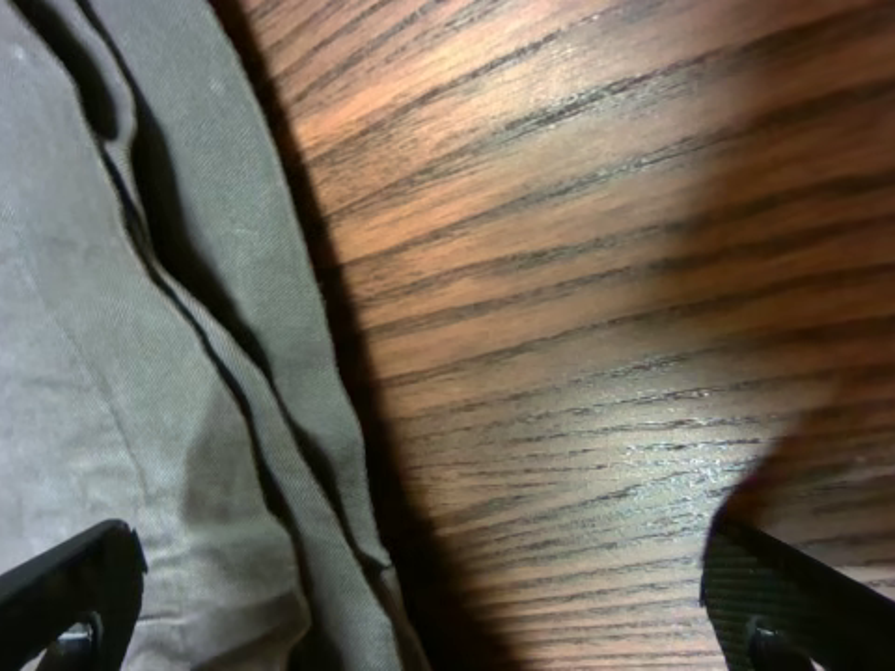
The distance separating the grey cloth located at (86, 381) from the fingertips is 8.6 centimeters.
